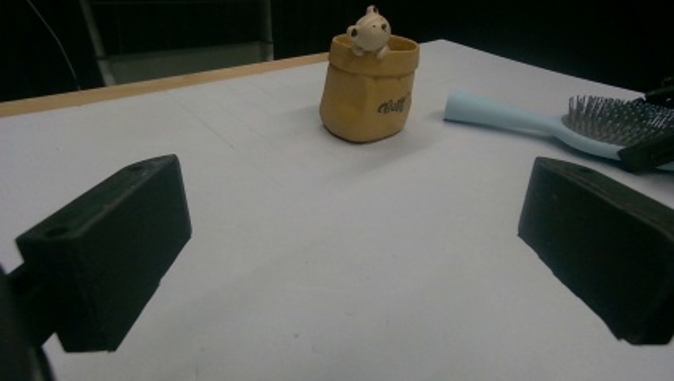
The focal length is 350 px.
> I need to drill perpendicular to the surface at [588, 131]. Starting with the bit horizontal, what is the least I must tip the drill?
69°
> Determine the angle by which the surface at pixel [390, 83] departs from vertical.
2°
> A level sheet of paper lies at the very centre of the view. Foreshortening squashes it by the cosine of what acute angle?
54°
